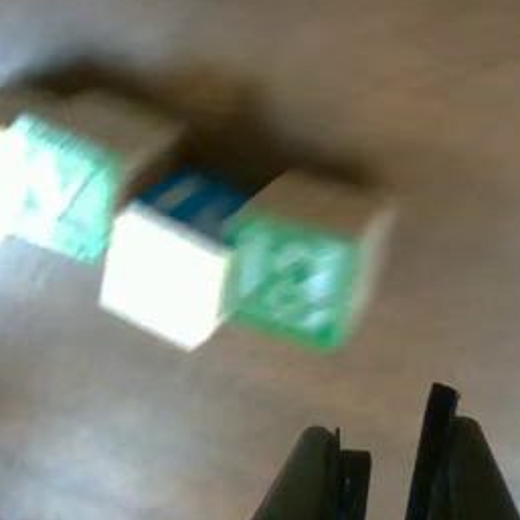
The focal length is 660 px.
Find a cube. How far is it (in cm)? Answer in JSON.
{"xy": [308, 227], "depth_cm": 15.4}
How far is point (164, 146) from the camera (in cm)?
17.9
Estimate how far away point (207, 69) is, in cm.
17.4
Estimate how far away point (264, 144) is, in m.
0.178
